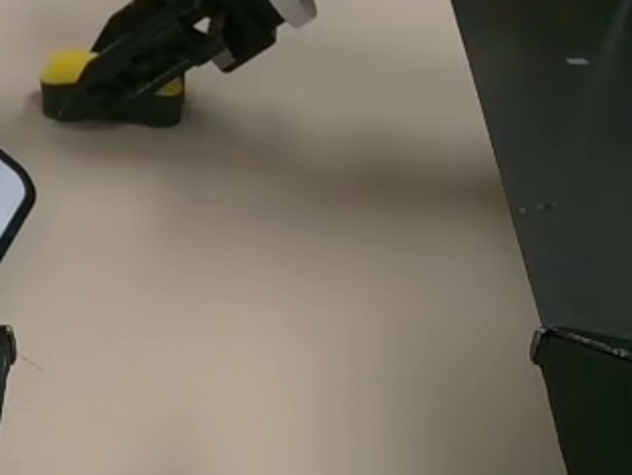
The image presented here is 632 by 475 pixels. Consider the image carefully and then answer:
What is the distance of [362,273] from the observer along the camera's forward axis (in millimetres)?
330

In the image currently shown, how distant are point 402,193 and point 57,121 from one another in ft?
0.54

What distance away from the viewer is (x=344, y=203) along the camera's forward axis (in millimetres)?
363

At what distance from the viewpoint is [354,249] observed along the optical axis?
13.44 inches

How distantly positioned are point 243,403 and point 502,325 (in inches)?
4.37

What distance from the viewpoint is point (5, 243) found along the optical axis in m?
0.28

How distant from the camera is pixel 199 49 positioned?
0.34 m

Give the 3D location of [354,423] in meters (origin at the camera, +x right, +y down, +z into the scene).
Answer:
(0.013, 0.064, 0.272)

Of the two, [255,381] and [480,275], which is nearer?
[255,381]

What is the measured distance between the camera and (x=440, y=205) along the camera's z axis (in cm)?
37.3

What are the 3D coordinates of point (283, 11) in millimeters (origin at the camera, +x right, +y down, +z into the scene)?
(-14, -92, 331)

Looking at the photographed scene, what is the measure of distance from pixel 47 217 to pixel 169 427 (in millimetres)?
113

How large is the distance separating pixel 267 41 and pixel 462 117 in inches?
5.21

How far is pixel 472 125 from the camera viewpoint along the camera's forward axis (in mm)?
428

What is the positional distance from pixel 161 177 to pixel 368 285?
0.347ft

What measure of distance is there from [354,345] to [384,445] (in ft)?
0.14

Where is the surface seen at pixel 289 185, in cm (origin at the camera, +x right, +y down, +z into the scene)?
(-1.3, -2.3, 36.7)

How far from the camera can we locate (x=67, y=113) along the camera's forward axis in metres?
0.37

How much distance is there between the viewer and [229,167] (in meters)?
0.37
